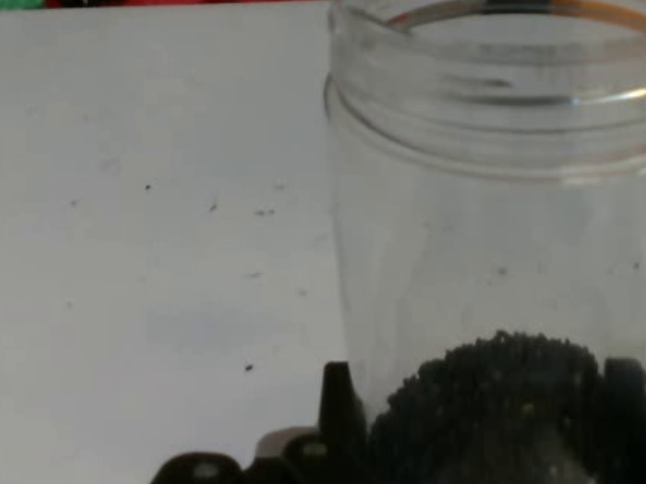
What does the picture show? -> It shows a clear container on a pale, speckled surface, with dark gripper-like parts in front of it.
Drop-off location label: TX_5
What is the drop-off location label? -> The drop-off location label is TX_5.
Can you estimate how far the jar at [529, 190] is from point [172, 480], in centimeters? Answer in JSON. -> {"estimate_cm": 6.7}
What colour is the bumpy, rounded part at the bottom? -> It is black.
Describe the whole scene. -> A clear, open-topped container with a ridged rim stands on a pale surface marked with small dark specks. Dark gripper-like parts, including a rounded piece with a bumpy texture, reach in from the bottom edge. Bits of red and green show along the top left edge.
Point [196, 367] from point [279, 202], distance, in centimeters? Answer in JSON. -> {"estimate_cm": 11.9}
